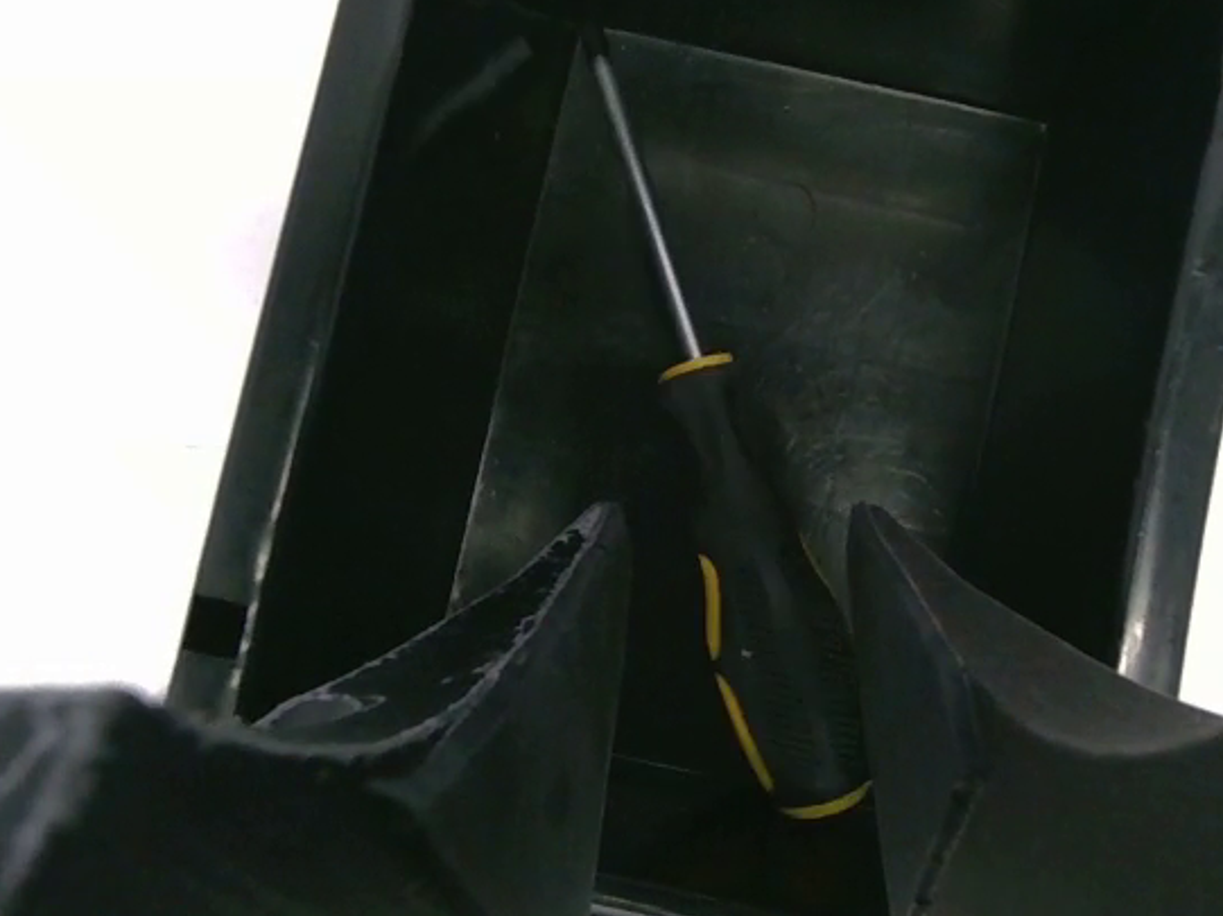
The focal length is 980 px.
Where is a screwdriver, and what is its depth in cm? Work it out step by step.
Position in the image: (772, 614)
Endpoints: (600, 32), (827, 814)
Size in the image = sqrt((827 - 600)**2 + (814 - 32)**2) = 814 px
True size ~ 15.5 cm
Depth = focal length * true size / size in the image = 980 * 15.5 / 814 = 18.7 cm
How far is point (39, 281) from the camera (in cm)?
19.7
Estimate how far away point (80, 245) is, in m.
0.198
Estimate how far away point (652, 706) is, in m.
0.186
